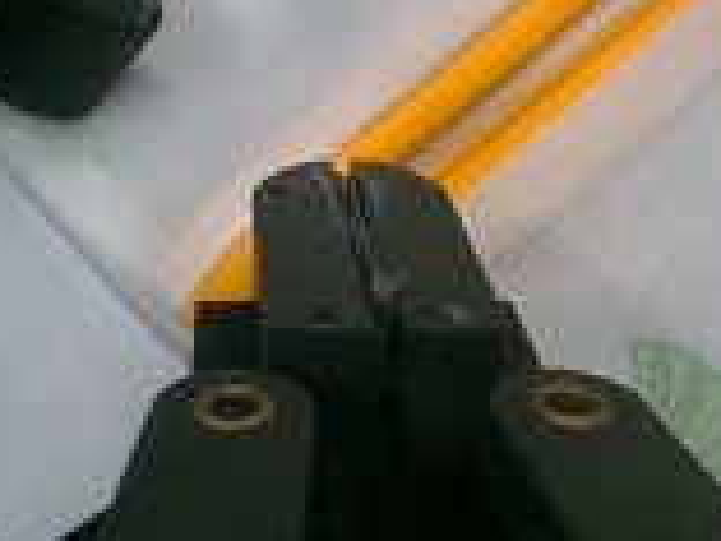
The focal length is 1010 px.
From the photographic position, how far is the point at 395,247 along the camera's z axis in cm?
8.4

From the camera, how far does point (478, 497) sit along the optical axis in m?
0.077

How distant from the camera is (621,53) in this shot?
13.9 centimetres

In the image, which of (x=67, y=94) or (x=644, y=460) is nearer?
(x=644, y=460)

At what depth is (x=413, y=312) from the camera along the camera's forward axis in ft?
0.250

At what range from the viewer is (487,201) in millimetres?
132

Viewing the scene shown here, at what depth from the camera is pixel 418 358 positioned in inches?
2.97

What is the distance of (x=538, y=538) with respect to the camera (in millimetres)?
64

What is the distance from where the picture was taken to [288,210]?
0.290 ft

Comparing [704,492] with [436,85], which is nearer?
[704,492]

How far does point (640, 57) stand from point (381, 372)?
80 mm

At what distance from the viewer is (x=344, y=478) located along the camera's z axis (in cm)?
7.8

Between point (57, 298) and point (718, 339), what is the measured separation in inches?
3.28

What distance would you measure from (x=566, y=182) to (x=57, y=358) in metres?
0.070

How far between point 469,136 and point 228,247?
36mm

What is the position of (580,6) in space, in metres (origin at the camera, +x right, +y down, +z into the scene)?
(0.031, -0.037, 0.142)

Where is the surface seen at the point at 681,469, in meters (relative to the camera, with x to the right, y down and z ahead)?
(0.020, 0.012, 0.066)

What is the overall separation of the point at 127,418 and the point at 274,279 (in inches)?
2.13

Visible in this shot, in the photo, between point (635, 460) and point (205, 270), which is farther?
point (205, 270)

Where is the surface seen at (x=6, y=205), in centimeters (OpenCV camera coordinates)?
(-5.1, -0.9, 14.1)

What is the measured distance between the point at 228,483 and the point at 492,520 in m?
0.022
